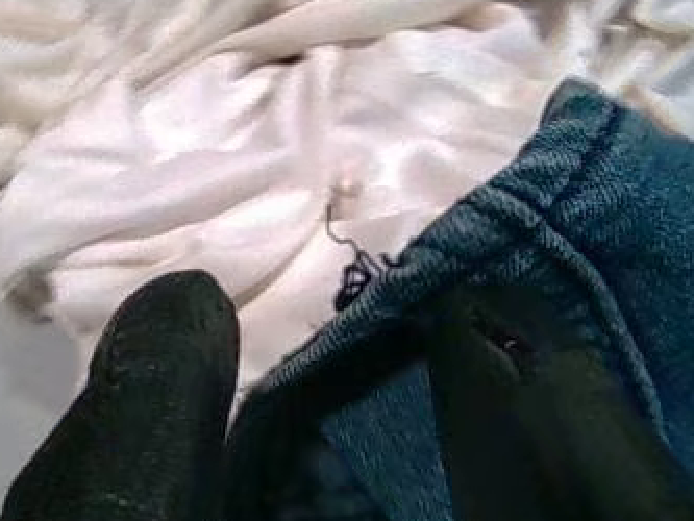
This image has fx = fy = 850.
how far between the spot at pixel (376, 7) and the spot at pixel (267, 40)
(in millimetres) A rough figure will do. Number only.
39
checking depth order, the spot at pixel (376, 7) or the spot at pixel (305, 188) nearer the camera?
spot at pixel (305, 188)
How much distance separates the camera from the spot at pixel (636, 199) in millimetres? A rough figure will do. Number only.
103
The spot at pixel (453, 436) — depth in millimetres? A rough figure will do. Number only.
93
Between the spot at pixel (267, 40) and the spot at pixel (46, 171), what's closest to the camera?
spot at pixel (46, 171)
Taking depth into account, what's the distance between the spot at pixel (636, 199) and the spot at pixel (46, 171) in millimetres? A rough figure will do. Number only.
168
